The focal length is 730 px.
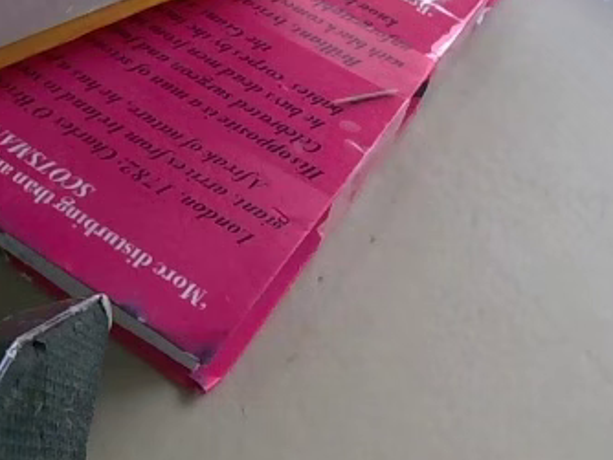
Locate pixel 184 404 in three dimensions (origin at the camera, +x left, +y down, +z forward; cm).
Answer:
(2.6, 3.8, 15.6)

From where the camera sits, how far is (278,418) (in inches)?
6.27

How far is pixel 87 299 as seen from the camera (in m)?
0.097

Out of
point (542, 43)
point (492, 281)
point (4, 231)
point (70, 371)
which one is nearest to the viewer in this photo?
point (70, 371)

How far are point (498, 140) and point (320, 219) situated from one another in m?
0.080

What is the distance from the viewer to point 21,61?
0.161 metres

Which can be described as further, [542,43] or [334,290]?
[542,43]

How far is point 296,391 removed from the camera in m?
0.163

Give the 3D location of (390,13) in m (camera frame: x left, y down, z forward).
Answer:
(-0.023, -0.059, 0.198)

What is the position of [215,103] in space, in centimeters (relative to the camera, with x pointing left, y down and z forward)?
(2.1, -2.9, 16.9)

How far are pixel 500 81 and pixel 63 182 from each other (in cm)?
14.4

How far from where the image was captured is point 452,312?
7.27 inches

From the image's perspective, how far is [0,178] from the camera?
14.9 centimetres

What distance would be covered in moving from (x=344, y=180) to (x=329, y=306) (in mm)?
31

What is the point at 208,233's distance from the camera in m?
0.153

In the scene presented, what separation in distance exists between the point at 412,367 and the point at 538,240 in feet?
0.192

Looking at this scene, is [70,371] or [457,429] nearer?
[70,371]

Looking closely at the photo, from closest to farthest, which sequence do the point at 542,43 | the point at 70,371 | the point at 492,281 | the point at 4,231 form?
the point at 70,371 → the point at 4,231 → the point at 492,281 → the point at 542,43

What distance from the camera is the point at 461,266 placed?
19.2 centimetres

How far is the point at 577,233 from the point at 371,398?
8.5 cm

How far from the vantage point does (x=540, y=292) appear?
0.641 ft

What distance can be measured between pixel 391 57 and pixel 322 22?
0.020 meters

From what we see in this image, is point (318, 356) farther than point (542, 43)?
No
